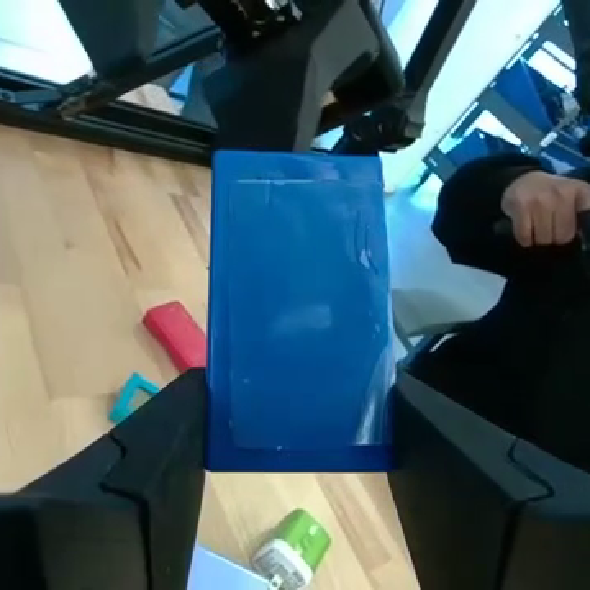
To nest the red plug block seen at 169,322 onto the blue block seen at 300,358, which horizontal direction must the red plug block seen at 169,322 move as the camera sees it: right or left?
right
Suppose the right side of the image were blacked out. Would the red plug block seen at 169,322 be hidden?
no
